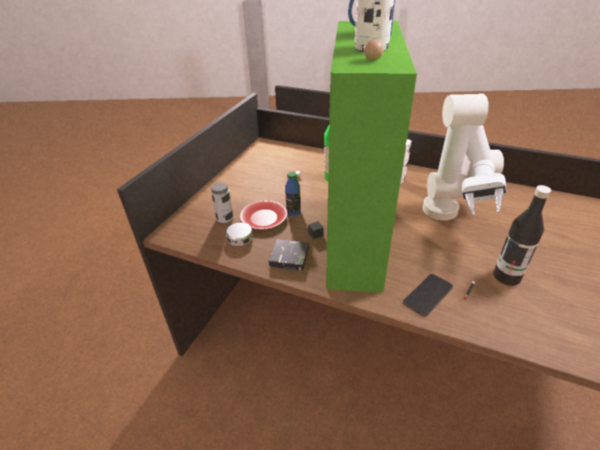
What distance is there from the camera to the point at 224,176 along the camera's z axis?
1.631 meters

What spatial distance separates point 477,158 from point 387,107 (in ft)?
1.966

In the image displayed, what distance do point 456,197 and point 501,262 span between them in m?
0.294

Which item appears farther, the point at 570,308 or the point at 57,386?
the point at 57,386

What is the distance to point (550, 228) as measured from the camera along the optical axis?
1.320m

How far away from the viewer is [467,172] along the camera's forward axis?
1.301 metres

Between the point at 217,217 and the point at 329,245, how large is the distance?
50.7 cm

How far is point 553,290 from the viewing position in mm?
1111

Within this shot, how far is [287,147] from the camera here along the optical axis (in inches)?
71.42

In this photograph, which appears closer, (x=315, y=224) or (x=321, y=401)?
(x=315, y=224)

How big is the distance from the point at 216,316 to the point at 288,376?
0.471 metres

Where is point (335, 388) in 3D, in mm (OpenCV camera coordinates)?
(141, 654, 1594)

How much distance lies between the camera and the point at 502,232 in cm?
130.8

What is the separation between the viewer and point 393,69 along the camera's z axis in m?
0.766

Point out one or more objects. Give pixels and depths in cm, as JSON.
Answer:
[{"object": "bottle", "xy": [292, 195], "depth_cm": 135.5}, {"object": "plate", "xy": [263, 214], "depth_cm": 141.7}, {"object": "can", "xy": [239, 234], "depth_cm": 128.2}, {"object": "box", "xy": [289, 254], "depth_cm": 121.6}]

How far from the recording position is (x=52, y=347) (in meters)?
1.782

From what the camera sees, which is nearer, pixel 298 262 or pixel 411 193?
pixel 298 262

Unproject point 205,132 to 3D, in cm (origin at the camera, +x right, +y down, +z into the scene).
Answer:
(-35.6, -34.9, 150.7)
